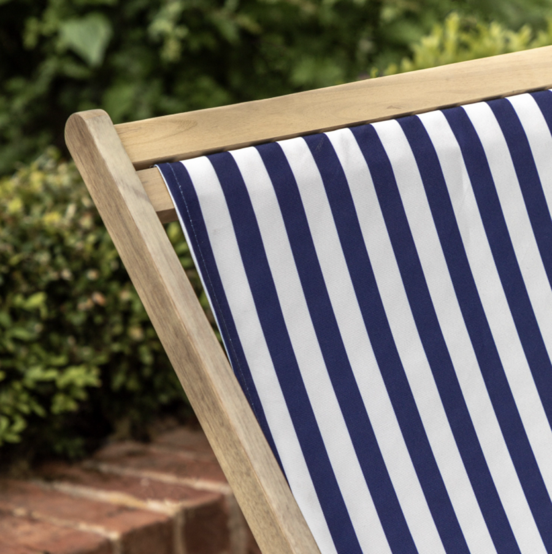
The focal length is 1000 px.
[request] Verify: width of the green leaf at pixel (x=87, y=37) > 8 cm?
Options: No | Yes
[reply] No
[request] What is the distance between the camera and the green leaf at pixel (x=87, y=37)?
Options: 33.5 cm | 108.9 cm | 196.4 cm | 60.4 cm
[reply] 108.9 cm
